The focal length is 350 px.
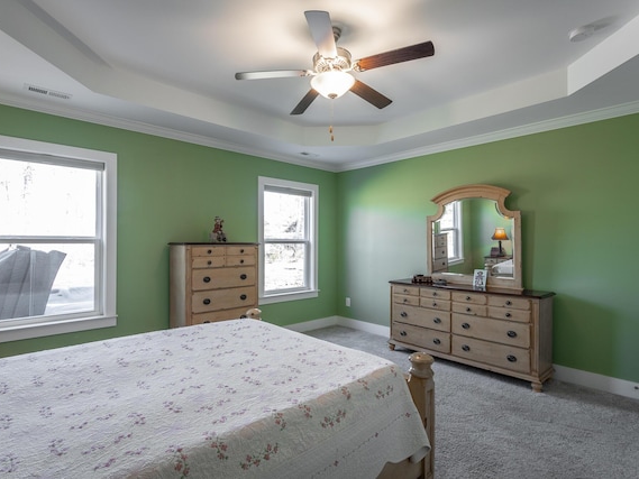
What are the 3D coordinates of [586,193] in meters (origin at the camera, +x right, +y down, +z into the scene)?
(2.42, -0.42, 3.31)

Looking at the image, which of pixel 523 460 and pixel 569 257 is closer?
pixel 523 460

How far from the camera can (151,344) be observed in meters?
2.01

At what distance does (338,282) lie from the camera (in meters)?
5.50

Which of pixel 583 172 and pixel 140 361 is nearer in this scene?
pixel 140 361

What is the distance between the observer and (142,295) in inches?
137

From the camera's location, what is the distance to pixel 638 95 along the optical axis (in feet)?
9.47

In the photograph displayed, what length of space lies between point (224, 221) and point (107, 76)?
1856 mm

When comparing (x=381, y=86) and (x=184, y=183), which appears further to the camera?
(x=184, y=183)

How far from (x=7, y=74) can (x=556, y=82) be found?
4133 millimetres

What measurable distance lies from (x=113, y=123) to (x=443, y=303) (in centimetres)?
372

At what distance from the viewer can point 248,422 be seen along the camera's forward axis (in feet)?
3.80

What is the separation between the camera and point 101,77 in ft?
8.84

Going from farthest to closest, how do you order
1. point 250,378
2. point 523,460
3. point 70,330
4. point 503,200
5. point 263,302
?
point 263,302 > point 503,200 > point 70,330 > point 523,460 > point 250,378

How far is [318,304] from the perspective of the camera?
5218mm

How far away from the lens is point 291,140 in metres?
4.08

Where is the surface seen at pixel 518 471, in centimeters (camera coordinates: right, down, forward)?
(113, 133, 206)

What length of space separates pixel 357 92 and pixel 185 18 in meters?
1.20

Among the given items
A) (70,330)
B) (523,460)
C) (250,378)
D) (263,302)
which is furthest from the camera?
(263,302)

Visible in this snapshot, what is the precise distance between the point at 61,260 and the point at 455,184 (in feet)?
13.5

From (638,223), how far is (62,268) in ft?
16.3

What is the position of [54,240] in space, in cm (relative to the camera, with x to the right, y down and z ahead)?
(-232, 1, 301)

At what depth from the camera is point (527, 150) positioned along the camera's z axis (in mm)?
3652
